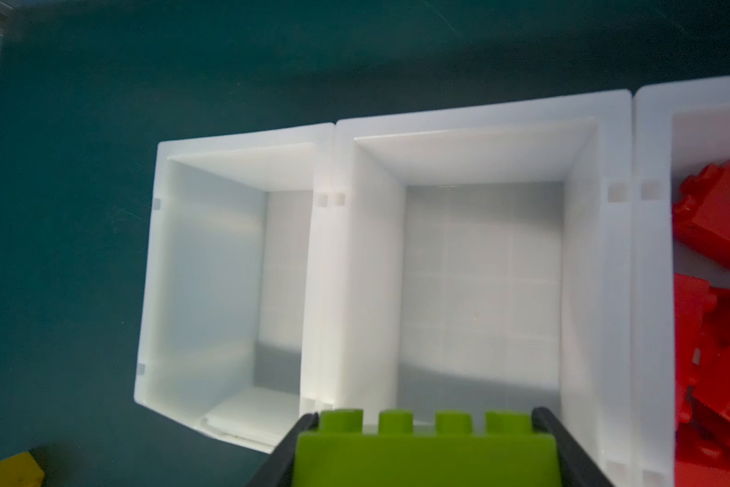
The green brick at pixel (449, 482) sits 1 in from the gripper's fingertips.
